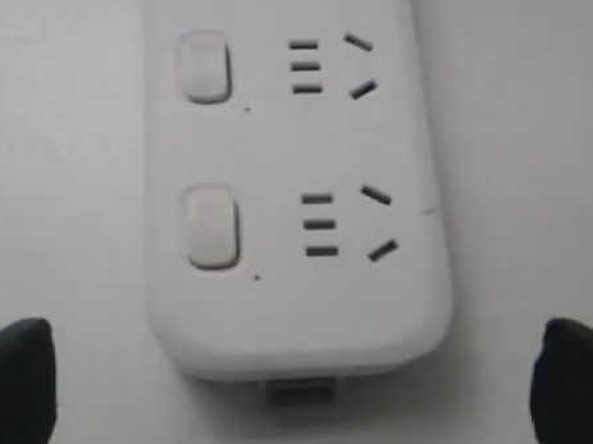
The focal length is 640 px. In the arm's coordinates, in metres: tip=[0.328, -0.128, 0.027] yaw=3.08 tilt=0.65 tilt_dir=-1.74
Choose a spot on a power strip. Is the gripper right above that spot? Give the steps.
Power strip: pixel (297, 288)
Going straight down, the gripper lands at: (289, 394)
Offset right in the picture ≈ 0.001 m
Offset up in the picture ≈ 0.022 m
Picture right, in the arm's axes = (cos(yaw), sin(yaw)) = (cos(3.08), sin(3.08)) = (-0.998, 0.062)
Picture up, in the arm's axes = (-sin(yaw), cos(yaw)) = (-0.062, -0.998)
Move = offset right × picture right + offset up × picture up = 0.001 × (-0.998, 0.062) + 0.022 × (-0.062, -0.998) = (-0.002, -0.022) m
New position = tip + move = (0.328, -0.128) + (-0.002, -0.022) = (0.326, -0.150) m
Length of the move = √((-0.002)² + (-0.022)²) = 0.022 m
Lined up (within 0.02 m)? 0.022 ≥ 0.02, so no
